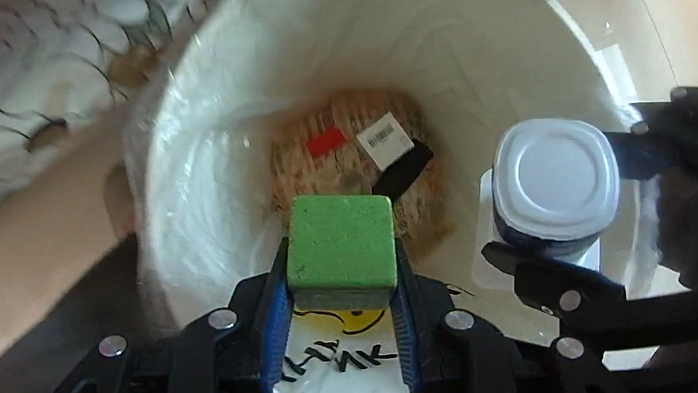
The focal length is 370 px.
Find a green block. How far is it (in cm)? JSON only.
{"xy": [342, 263], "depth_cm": 9.8}
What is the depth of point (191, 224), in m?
0.163
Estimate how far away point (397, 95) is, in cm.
40.3
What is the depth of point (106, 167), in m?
0.395
